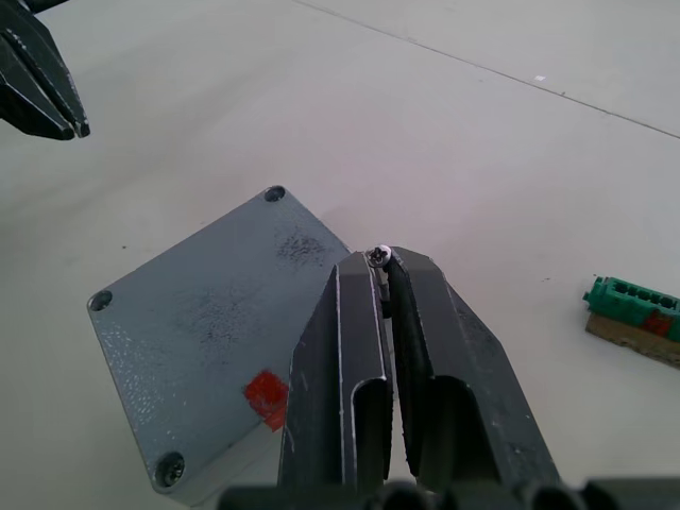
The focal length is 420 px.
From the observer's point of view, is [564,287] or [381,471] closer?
[381,471]

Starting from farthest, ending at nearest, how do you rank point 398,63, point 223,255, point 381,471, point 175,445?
point 398,63
point 223,255
point 175,445
point 381,471

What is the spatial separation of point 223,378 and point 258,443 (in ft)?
0.063

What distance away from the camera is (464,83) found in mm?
275

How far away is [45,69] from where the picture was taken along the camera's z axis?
0.409ft

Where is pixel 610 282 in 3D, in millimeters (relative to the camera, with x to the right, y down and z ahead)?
(102, 11, 153)

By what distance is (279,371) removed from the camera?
0.359 ft

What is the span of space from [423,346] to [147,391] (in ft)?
0.273

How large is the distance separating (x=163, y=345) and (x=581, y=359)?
14.6 cm

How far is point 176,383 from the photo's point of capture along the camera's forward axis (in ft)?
0.368

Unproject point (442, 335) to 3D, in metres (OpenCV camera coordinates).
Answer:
(0.016, 0.013, 0.065)

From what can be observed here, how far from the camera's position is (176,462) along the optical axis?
0.319 feet

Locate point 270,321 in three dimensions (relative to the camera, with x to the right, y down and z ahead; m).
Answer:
(-0.020, 0.020, 0.120)

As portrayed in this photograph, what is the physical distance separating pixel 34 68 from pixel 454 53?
0.876ft

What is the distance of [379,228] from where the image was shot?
20.6 cm

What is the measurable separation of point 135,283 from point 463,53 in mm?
276

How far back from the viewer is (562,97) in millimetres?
251

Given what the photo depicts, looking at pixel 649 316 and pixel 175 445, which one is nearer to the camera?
pixel 175 445

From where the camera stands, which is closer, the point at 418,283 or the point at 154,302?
the point at 418,283

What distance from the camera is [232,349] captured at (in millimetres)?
117

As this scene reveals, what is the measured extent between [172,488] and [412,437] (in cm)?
6.3

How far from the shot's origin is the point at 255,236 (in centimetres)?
14.2

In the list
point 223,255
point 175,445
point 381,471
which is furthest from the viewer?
point 223,255
